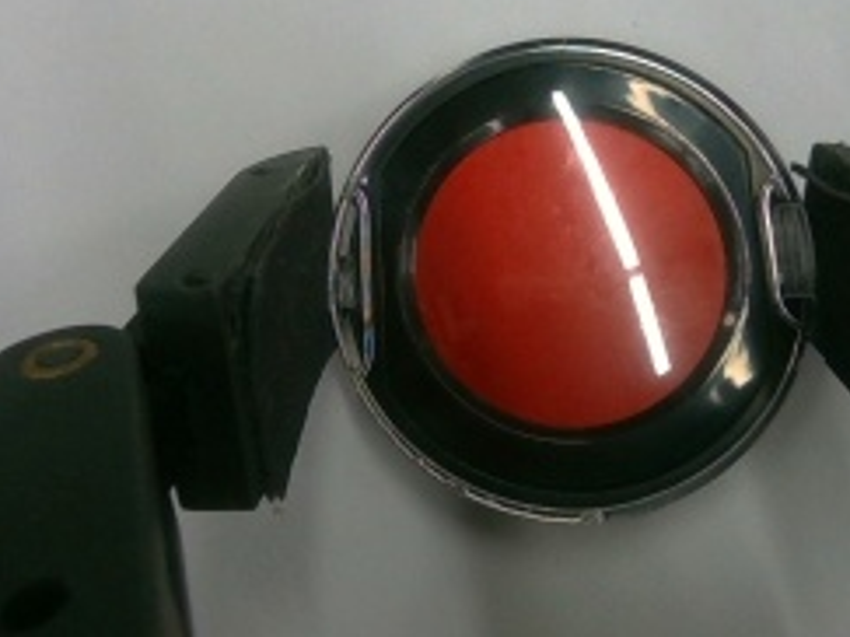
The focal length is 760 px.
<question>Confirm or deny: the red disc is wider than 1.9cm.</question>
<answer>Yes.</answer>
